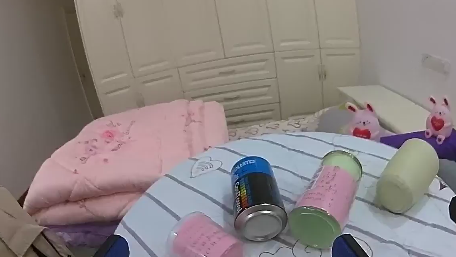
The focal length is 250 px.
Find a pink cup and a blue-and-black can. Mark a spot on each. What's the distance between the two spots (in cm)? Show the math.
Pink cup: pixel (210, 253), depth ≈ 23.6 cm
Blue-and-black can: pixel (259, 212), depth ≈ 27.5 cm
Difference across the image ≈ 6.3 cm
Depth difference = 27.5 - 23.6 = 3.9 cm
Straight-line distance = sqrt(difference across the image^2 + depth difference^2) = sqrt(6.3^2 + 3.9^2) = 7.4 cm
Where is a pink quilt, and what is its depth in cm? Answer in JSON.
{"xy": [93, 179], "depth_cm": 82.8}
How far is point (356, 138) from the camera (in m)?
0.472
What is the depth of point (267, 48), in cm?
178.4
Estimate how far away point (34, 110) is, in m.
2.068
